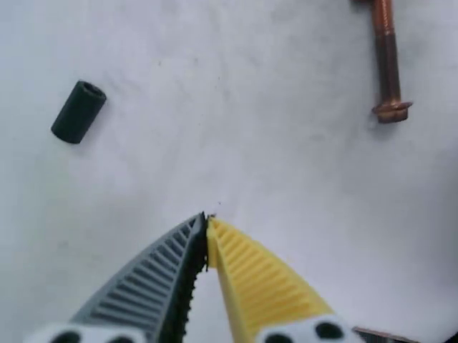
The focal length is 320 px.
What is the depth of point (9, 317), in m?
0.270
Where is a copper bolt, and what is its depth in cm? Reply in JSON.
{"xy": [386, 61], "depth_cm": 18.2}
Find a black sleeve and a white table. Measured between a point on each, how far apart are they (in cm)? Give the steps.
Black sleeve: at (77, 112), depth ≈ 20.7 cm
White table: at (236, 142), depth ≈ 21.3 cm
Gap across the image ≈ 10.3 cm
Depth gap = 21.3 - 20.7 = 0.6 cm
Total distance = sqrt(gap across the image^2 + depth gap^2) = sqrt(10.3^2 + 0.6^2) = 10.3 cm
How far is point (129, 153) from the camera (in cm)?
22.5
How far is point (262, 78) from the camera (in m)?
0.203
